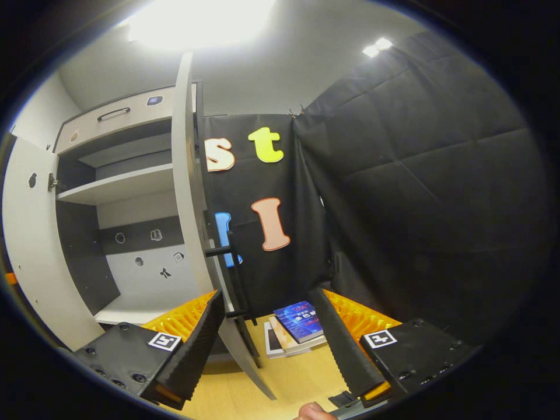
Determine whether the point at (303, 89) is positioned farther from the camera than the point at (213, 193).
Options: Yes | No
Yes
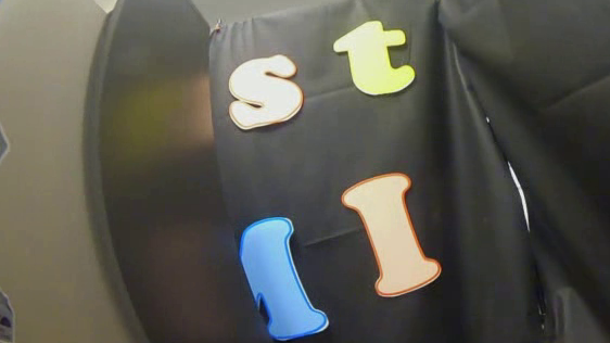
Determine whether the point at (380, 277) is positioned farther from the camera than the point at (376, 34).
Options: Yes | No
No
